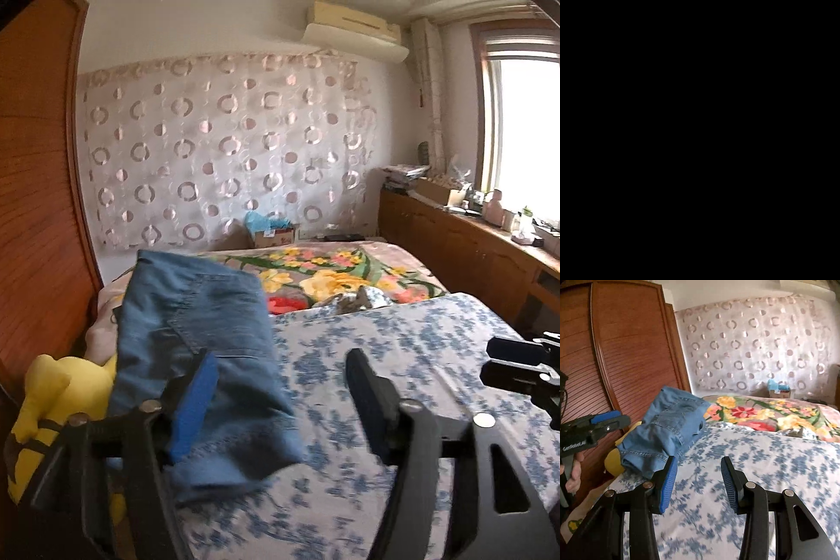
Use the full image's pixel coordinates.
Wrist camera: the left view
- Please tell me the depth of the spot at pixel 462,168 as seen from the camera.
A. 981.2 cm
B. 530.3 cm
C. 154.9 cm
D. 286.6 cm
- C
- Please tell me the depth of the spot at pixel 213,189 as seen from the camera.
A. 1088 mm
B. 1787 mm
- B
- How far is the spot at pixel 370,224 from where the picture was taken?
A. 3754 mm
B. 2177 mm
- B
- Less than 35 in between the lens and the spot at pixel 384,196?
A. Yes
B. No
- B
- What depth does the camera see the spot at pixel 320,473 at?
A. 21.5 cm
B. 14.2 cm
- A
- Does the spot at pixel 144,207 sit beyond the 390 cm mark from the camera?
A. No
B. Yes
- A
